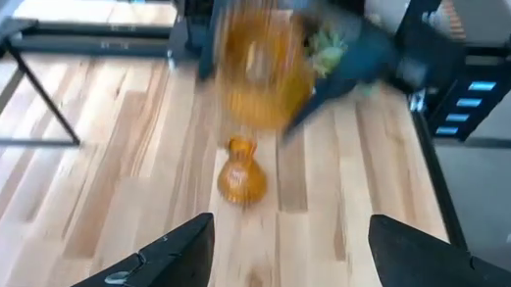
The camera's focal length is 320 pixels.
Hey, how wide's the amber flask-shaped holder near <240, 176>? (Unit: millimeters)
~58 mm.

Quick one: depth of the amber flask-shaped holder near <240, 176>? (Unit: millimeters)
~415 mm.

